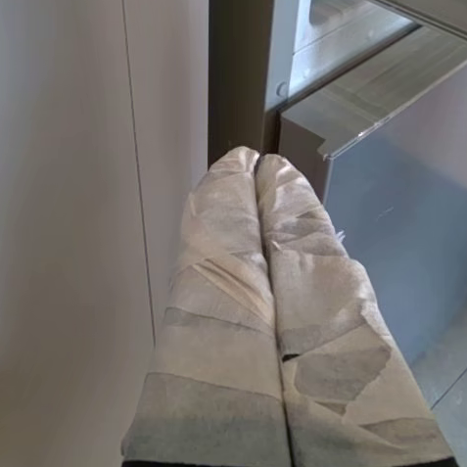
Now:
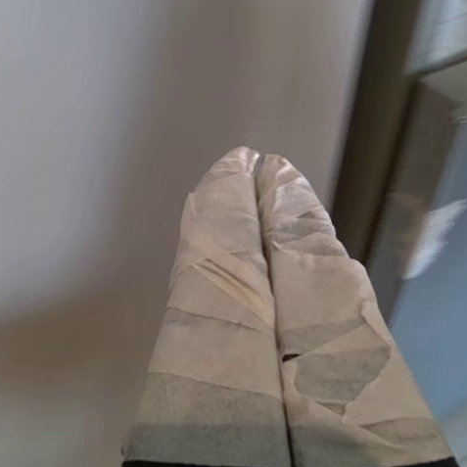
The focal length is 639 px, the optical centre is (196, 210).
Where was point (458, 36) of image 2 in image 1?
[311, 63]
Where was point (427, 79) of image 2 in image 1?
[288, 113]
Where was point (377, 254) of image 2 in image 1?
hidden
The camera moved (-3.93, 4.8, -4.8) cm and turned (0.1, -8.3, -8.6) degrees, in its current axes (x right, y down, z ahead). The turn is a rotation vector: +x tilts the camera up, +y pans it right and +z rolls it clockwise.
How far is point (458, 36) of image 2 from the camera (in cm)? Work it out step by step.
Same point in image 1: (311, 63)
Lens distortion: small
Corrected for the turn = (311, 63) rotated by (-0.1, 8.3, 8.6) degrees = (431, 85)
Disparity in y = 85 - 36 = 49 px
Pixels from centre = 85 - 210 = -125 px
Depth = (focal length * move down - pixels from centre * move ahead) / disparity = (639 * 4.8 - (-125) * (-4.8)) / 49 = (3067.2 - 600) / 49 = 2467.2 / 49 = 50.4 cm
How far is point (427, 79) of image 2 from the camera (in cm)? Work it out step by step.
Same point in image 1: (288, 113)
Lens distortion: small
Corrected for the turn = (288, 113) rotated by (-0.1, 8.3, 8.6) degrees = (399, 133)
Disparity in y = 133 - 79 = 54 px
Pixels from centre = 133 - 210 = -77 px
Depth = (focal length * move down - pixels from centre * move ahead) / disparity = (639 * 4.8 - (-77) * (-4.8)) / 54 = (3067.2 - 369.6) / 54 = 2697.6 / 54 = 50.0 cm
